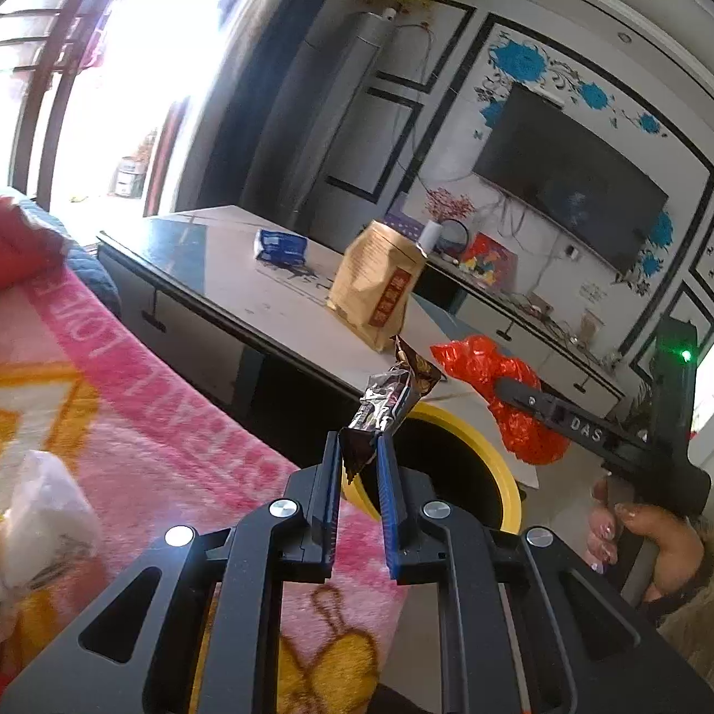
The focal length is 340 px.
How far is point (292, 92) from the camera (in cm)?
154.5
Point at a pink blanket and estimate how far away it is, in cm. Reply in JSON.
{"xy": [122, 427], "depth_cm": 22.4}
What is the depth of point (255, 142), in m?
1.622
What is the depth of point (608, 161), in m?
1.440
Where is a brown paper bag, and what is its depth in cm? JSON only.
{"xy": [381, 266], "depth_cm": 70.4}
